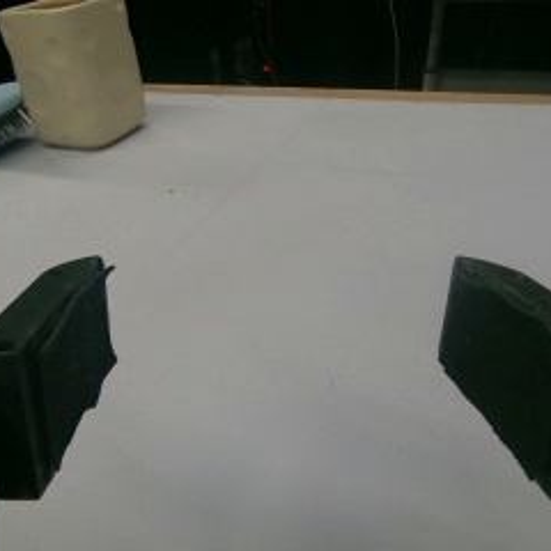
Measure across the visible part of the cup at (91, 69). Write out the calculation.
True size ≈ 9.6 cm
Edges: (21, 85), (137, 59)
Apparent size = √((137 − 21)² + (85 − 59)²) = 119 px
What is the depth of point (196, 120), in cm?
45.3
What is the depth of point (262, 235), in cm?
27.6
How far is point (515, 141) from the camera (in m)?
0.341
